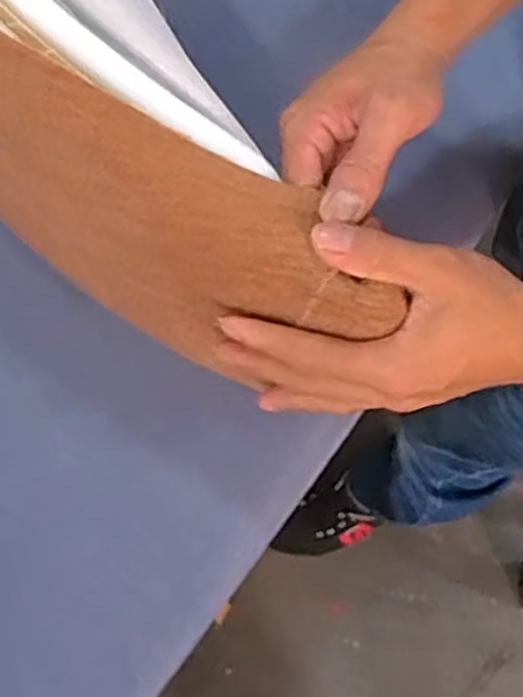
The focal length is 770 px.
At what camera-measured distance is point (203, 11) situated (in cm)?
59.0

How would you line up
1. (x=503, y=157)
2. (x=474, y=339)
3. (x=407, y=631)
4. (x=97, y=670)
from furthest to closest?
(x=407, y=631) > (x=503, y=157) > (x=97, y=670) > (x=474, y=339)

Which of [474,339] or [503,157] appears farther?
[503,157]

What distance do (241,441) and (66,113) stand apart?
26.2 centimetres

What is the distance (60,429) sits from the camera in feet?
1.716

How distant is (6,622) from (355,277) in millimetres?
303

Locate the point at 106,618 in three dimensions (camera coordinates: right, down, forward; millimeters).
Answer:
(-92, 154, 501)

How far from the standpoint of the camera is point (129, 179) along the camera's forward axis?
0.336 metres

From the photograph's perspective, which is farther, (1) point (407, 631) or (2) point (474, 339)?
(1) point (407, 631)

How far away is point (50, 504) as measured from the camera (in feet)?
1.685

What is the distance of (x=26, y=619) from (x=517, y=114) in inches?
18.53

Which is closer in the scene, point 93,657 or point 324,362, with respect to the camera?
point 324,362

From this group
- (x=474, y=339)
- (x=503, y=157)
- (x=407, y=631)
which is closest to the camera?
(x=474, y=339)

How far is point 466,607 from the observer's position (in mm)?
1217

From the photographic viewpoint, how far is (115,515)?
0.514 metres

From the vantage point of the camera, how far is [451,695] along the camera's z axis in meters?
1.201

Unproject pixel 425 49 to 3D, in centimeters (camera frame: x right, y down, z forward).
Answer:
(8.1, -14.8, 36.1)

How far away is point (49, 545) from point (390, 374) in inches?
10.30

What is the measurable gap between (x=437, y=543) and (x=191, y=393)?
813mm

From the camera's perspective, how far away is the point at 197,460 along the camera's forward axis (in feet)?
1.713

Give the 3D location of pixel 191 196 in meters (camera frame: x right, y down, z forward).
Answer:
(-0.031, -0.069, 0.338)

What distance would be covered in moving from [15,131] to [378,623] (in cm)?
102.4

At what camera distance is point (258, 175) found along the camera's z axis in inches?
13.78
